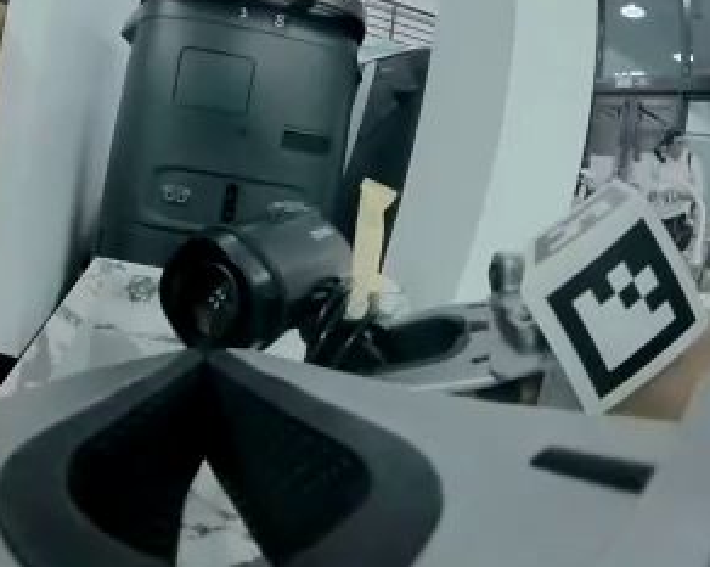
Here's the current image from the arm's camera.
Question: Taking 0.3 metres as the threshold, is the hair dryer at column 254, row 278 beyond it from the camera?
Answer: no

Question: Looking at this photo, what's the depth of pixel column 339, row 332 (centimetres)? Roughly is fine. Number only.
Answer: 22

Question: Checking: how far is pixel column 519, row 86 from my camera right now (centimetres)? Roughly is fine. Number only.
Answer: 53

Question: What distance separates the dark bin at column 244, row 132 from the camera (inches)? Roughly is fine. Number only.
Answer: 27

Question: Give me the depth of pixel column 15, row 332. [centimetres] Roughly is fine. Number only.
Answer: 60

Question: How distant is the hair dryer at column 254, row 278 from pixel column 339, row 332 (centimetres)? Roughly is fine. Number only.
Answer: 7

